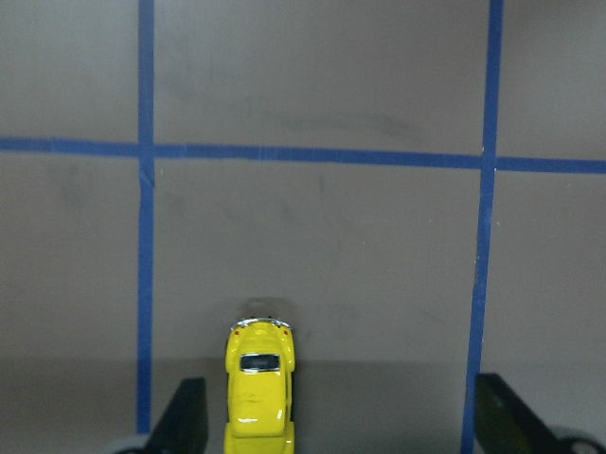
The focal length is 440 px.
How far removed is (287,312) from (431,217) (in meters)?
0.123

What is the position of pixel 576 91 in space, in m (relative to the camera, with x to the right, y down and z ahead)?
(0.191, -0.095, 0.311)

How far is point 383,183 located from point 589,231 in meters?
0.158

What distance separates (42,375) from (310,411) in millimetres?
190

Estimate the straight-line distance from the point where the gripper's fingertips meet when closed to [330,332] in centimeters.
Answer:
15.6

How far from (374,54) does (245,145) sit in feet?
0.356

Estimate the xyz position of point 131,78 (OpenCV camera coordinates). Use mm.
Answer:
(-119, -98, 292)

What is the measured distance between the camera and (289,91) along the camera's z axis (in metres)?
0.299

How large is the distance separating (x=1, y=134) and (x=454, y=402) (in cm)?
36.9

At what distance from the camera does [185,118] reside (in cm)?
29.6

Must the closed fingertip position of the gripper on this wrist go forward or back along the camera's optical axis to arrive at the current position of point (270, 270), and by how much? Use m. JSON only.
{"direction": "forward", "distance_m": 0.149}

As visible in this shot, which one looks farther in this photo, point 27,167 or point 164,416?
point 27,167

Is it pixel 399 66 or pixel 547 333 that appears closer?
pixel 399 66

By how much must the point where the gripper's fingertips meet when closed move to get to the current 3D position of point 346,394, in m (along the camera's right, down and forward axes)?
(0.016, 0.065, 0.160)

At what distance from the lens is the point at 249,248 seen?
0.306 meters

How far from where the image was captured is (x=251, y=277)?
1.010 ft

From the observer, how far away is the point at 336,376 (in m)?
0.318

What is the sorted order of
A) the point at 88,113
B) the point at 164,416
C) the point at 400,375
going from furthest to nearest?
the point at 400,375
the point at 88,113
the point at 164,416

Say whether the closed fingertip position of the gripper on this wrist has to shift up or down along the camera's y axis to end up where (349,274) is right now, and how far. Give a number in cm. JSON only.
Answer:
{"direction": "up", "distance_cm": 2.4}

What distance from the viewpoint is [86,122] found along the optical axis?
0.960 feet

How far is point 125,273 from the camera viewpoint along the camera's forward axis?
30.2 centimetres

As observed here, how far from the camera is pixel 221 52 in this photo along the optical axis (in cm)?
29.5

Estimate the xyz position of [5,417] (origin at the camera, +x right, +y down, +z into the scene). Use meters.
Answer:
(-0.214, 0.136, 0.305)

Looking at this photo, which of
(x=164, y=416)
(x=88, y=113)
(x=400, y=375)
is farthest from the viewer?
(x=400, y=375)

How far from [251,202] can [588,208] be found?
0.803ft

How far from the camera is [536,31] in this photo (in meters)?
0.306
